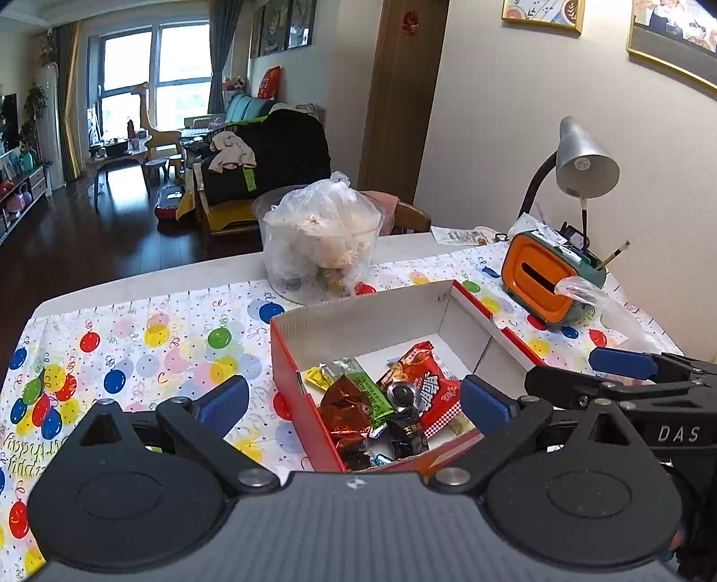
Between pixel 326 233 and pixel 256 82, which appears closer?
pixel 326 233

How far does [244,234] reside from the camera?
2.155 metres

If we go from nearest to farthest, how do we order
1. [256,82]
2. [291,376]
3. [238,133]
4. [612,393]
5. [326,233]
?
[612,393] → [291,376] → [326,233] → [238,133] → [256,82]

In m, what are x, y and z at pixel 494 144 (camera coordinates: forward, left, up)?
(0.974, -0.471, 0.518)

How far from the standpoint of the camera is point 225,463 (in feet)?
0.208

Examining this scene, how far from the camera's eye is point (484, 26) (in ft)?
2.679

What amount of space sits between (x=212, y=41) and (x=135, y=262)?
3.473 meters

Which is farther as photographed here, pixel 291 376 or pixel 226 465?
pixel 291 376

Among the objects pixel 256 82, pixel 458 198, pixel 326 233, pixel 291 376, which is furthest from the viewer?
pixel 256 82

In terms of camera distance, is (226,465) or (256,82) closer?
(226,465)

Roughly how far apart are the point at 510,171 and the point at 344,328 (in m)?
0.849

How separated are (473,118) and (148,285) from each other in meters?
1.123

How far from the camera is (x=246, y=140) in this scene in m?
1.791

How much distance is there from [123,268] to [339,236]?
78.46 inches

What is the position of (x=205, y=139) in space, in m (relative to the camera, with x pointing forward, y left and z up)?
(1.857, 0.972, 1.039)

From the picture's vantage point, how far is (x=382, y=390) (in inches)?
16.42

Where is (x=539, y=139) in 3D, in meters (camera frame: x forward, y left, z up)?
(0.817, -0.557, 0.480)

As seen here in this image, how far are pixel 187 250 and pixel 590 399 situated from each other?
2307 millimetres

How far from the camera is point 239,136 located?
5.905 ft

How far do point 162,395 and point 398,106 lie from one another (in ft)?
7.876

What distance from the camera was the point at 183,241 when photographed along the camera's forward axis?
2124mm

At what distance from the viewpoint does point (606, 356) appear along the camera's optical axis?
0.652ft

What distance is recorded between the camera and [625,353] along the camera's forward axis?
0.603ft
